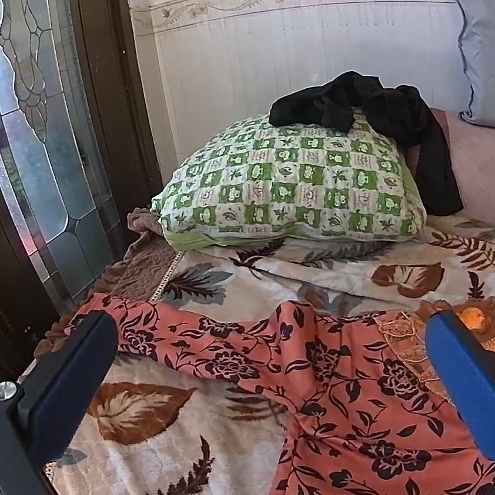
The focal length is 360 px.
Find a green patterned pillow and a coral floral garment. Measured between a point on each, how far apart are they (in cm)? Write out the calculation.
Green patterned pillow: at (260, 179), depth ≈ 65.3 cm
Coral floral garment: at (381, 474), depth ≈ 29.8 cm
Difference across the image ≈ 36.5 cm
Depth difference = 65.3 − 29.8 = 35.5 cm
Total distance = √(difference across the image² + depth difference²) = √(36.5² + 35.5²) = 50.9 cm
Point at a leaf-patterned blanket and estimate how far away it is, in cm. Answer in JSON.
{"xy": [169, 466], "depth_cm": 32.8}
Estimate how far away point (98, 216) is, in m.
1.046
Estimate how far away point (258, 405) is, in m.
0.407
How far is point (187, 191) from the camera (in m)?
0.687
